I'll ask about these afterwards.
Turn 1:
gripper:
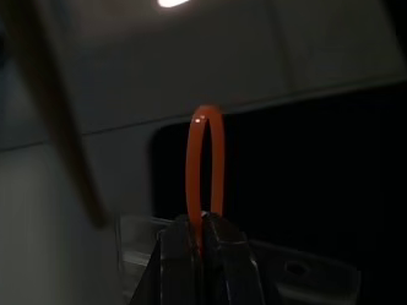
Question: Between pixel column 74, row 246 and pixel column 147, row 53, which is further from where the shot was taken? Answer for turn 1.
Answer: pixel column 147, row 53

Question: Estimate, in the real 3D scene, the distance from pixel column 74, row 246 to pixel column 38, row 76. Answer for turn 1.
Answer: 14.4 inches

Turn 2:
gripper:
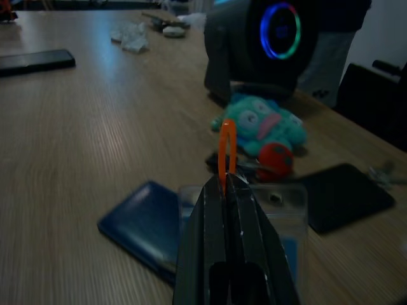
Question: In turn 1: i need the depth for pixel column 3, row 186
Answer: 34.6 inches

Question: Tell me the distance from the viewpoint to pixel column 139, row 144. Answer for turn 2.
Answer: 11.3 inches

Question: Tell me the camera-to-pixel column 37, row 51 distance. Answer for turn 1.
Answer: 21.1 inches

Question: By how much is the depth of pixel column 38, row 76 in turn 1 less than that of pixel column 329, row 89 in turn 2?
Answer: 15.3 inches

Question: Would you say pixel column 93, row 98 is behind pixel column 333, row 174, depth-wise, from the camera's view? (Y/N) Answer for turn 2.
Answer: Y

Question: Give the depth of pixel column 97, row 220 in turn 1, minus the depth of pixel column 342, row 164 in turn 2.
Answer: 20.6 inches

